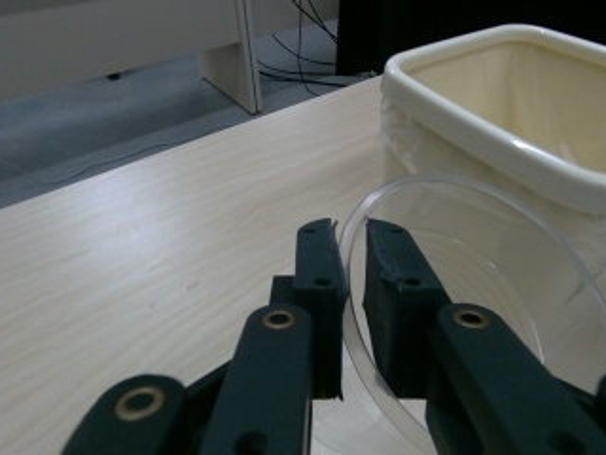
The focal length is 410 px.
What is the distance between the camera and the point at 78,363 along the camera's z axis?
0.28 m

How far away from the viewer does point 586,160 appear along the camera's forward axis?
30.3 cm

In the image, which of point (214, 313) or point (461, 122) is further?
point (214, 313)

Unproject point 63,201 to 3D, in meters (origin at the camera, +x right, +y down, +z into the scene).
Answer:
(-0.238, -0.025, 0.414)

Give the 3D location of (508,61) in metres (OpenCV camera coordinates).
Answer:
(0.161, -0.130, 0.314)

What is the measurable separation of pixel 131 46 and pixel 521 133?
148.0 centimetres

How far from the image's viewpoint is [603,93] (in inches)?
10.92

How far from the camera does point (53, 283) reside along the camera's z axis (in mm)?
334

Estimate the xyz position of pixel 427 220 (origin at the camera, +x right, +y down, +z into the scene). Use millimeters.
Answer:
(61, -3, 200)

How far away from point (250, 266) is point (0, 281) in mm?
202

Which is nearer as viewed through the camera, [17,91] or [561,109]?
[561,109]

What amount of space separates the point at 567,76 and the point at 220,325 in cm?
31.2

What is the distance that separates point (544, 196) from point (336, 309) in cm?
15.1

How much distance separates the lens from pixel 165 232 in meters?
0.37

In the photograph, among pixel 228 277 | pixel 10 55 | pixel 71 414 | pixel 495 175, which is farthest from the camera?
pixel 10 55

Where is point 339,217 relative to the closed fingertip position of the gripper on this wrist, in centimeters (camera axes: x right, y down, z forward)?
(2.0, -1.6, 26.6)

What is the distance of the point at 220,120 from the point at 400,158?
170.2cm

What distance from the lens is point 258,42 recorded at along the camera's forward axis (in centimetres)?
240.7

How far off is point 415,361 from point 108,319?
0.926ft

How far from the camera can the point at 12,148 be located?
174.2 centimetres

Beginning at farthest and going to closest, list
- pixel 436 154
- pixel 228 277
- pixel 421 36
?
pixel 421 36 > pixel 228 277 > pixel 436 154

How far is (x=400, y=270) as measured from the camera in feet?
0.28

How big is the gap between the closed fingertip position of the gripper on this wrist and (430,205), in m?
0.10

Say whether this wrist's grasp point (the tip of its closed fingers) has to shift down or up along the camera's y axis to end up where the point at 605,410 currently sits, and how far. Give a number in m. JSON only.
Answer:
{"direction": "down", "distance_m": 0.020}

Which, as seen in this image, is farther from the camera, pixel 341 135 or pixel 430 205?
pixel 341 135

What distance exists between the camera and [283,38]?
7.995ft

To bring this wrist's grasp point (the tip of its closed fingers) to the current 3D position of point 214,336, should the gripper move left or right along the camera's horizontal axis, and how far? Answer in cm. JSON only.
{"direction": "left", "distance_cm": 7.6}
